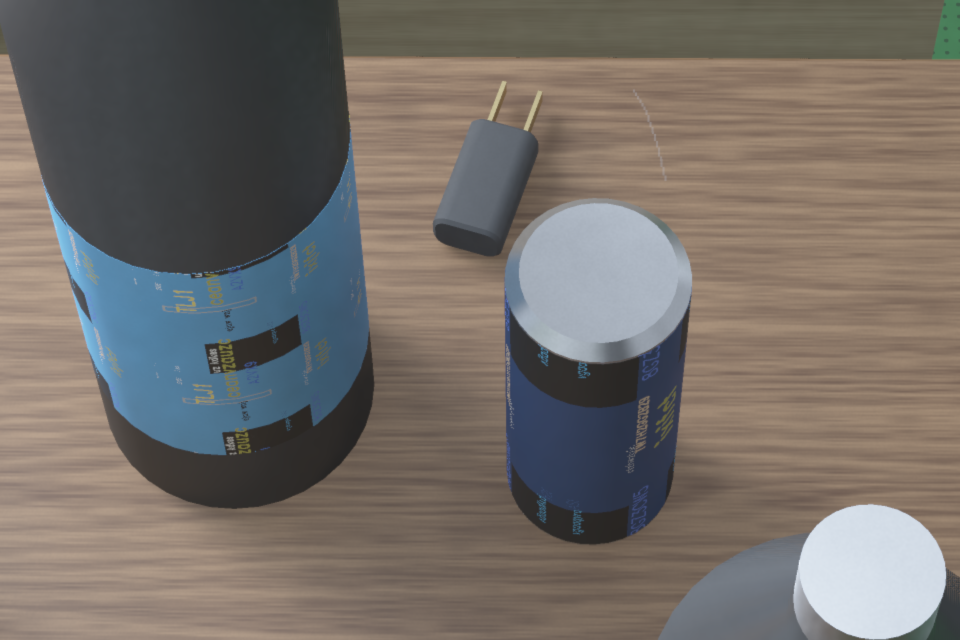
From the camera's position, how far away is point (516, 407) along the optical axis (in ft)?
2.999

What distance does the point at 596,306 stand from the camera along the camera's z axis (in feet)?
2.827

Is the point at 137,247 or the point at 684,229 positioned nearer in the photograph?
the point at 137,247

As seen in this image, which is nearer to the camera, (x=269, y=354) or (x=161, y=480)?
(x=269, y=354)

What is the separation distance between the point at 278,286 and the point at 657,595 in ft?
0.586

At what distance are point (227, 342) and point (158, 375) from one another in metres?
0.033

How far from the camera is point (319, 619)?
0.963 metres

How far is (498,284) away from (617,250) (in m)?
0.152

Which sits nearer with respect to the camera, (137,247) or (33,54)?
(33,54)

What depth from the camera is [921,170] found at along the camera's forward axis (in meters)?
1.036

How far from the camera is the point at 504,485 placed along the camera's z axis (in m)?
0.984

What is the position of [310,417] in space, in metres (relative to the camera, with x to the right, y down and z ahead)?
(-0.052, 0.030, 0.944)

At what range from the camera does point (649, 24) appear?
1.492 metres

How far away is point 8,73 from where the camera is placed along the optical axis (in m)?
1.059

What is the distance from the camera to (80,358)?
100.7cm

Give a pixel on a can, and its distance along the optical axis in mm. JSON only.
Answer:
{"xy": [594, 368], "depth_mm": 861}

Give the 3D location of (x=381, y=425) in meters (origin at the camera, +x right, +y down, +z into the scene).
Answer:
(-0.032, 0.034, 0.994)

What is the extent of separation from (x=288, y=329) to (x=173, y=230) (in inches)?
2.98
